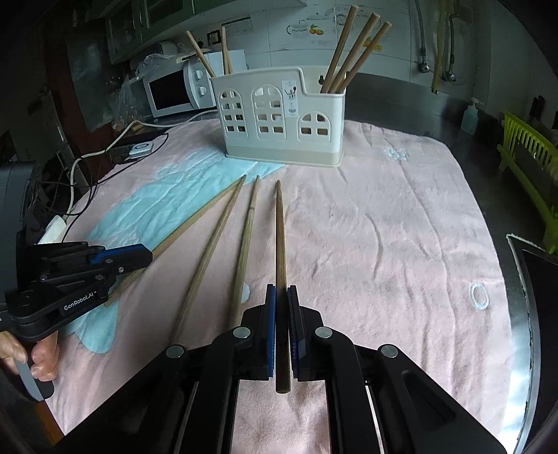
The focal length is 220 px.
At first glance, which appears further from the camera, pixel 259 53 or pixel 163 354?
pixel 259 53

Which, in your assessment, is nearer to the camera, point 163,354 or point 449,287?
point 163,354

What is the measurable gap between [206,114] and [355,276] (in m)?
0.75

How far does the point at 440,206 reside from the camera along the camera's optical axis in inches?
8.54

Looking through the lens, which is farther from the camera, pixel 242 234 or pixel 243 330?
pixel 242 234

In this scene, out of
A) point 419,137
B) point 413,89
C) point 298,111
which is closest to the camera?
point 298,111

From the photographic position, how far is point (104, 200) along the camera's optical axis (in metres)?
0.31

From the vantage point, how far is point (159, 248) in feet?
0.70

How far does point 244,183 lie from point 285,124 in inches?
3.94

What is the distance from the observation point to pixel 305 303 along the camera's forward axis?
0.520 feet

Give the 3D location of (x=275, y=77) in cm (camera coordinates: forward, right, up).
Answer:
(21.5, -0.4, 20.2)

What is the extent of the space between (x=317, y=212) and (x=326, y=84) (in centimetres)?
15.9

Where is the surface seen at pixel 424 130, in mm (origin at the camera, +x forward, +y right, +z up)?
(736, 681, 497)

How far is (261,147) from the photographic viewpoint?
1.005ft

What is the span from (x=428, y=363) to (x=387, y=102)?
1.02 m

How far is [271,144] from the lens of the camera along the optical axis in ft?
0.97

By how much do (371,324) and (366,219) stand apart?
0.369 ft

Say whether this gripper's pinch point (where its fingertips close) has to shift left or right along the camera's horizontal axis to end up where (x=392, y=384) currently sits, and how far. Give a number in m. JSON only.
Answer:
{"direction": "right", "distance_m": 0.033}

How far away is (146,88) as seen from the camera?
725 millimetres

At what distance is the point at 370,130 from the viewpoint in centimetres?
39.4

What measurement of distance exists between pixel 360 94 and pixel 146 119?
1109mm

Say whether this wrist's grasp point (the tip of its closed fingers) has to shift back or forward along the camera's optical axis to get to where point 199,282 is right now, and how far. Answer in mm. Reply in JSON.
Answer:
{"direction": "forward", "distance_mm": 51}

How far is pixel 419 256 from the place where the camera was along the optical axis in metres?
0.17

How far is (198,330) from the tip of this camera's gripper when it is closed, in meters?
0.08

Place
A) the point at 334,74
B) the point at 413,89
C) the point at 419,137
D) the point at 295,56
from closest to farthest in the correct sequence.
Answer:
the point at 334,74 → the point at 419,137 → the point at 413,89 → the point at 295,56

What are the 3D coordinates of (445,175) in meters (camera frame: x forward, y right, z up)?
(0.268, 0.280, 0.105)

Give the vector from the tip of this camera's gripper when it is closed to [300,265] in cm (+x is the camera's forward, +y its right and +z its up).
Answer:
(5.4, 1.8, 1.3)
